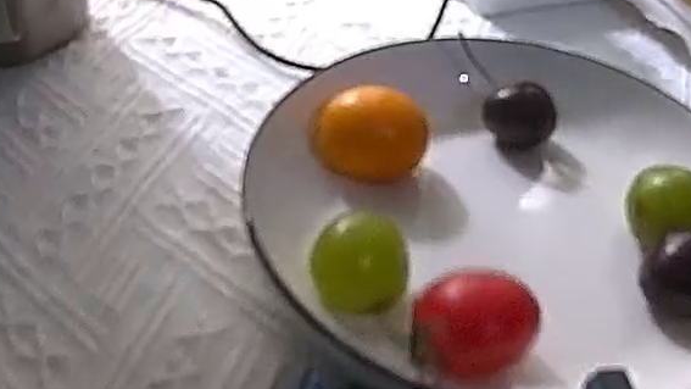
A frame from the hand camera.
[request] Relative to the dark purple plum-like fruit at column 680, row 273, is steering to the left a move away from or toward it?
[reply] away from
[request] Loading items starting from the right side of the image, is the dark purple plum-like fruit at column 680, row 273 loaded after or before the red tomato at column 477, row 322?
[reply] before
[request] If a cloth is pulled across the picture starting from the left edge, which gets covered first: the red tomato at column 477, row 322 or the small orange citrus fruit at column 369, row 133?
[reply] the small orange citrus fruit
